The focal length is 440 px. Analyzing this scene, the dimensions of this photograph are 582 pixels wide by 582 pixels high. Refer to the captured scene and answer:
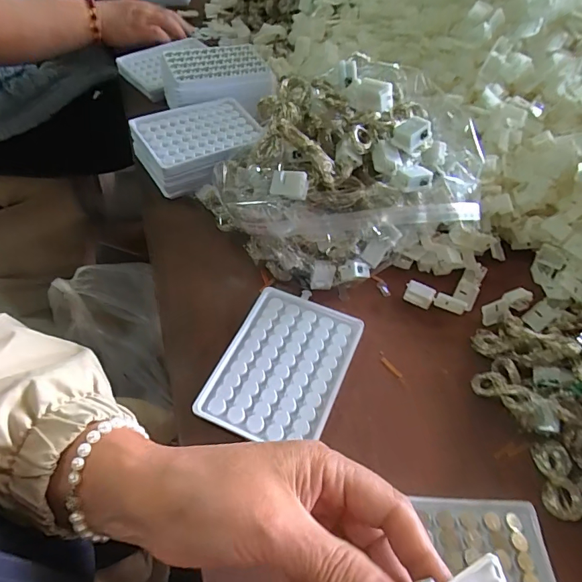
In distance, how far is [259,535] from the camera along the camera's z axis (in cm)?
18.5

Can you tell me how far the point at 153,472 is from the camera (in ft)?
0.67

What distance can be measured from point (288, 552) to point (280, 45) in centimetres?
67.1

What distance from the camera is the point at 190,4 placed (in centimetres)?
78.4

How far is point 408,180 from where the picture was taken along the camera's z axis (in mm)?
331

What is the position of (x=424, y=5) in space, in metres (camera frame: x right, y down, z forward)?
(0.181, -0.389, 0.593)

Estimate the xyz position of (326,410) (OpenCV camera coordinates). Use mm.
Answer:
(27, 91, 332)

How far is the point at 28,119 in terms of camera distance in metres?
0.73

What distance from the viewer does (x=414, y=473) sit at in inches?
12.48

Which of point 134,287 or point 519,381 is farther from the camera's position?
point 134,287

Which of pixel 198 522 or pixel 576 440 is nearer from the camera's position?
pixel 198 522

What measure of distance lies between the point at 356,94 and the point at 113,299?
435 mm

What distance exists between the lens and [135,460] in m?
0.21

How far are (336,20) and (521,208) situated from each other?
1.276ft

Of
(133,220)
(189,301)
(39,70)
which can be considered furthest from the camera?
(133,220)

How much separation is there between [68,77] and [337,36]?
0.49 metres

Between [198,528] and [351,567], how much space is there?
0.07m

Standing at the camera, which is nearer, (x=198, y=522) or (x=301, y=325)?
(x=198, y=522)

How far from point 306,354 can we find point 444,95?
32.3 cm

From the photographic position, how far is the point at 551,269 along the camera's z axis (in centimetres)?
43.5

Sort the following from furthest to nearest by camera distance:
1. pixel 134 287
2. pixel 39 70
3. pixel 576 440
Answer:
pixel 39 70
pixel 134 287
pixel 576 440

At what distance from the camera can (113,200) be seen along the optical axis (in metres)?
1.35

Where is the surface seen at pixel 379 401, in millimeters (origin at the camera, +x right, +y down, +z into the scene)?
(71, 89, 353)
